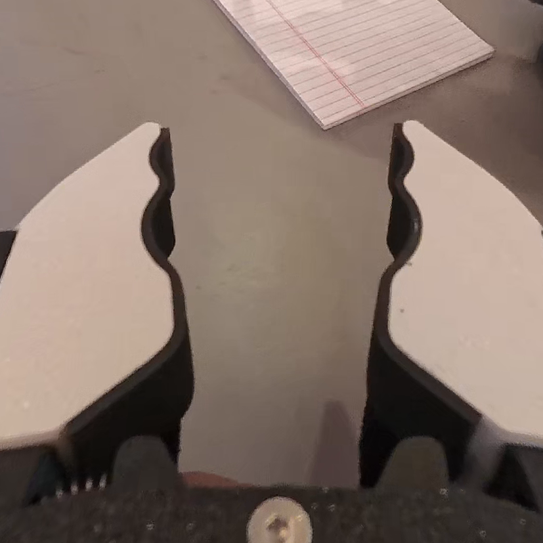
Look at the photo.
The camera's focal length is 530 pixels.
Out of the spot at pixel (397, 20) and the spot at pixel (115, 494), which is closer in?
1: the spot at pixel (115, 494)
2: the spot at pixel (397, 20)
1: the spot at pixel (115, 494)
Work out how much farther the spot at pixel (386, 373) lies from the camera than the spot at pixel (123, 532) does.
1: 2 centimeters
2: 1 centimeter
1: 2 centimeters
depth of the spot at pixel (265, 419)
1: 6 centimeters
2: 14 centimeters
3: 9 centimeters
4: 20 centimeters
4: 20 centimeters
